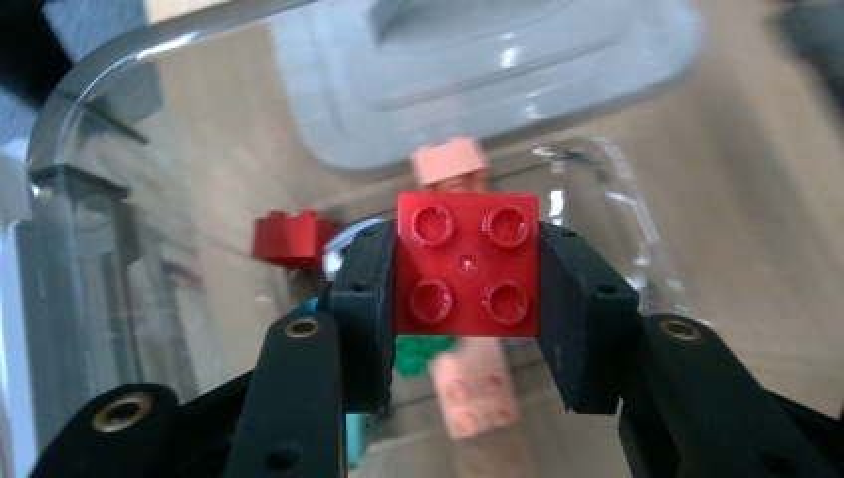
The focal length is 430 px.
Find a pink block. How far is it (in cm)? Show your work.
Location: (470, 373)
Endpoints: (436, 395), (508, 377)
Size in the image = √((508 − 436)² + (395 − 377)²) = 74 px
Real size ≈ 3.3 cm
Distance from the camera = focal length × real size / size in the image = 430 × 3.3 / 74 = 19.2 cm
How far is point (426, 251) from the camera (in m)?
0.10
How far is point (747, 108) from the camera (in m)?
0.25
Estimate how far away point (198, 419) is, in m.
0.06
